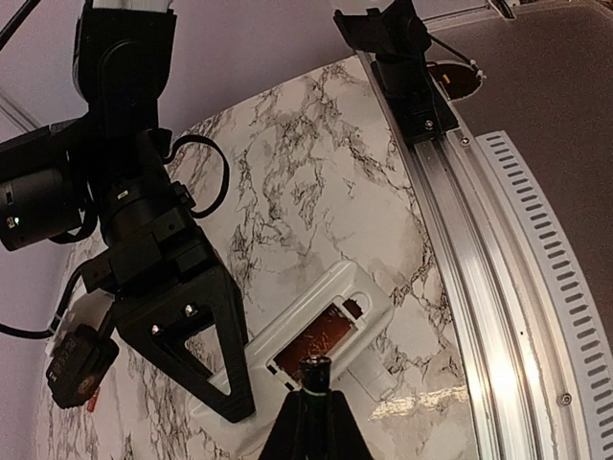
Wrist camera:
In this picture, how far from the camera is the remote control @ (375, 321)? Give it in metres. Roughly 0.179 m.
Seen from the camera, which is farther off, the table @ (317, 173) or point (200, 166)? Point (200, 166).
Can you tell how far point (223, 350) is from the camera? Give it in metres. Roughly 0.153 m.
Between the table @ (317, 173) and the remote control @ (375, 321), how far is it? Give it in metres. Roughly 0.248 m.
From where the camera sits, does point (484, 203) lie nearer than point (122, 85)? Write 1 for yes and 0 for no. 0
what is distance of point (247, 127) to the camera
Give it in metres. Roughly 0.509 m.
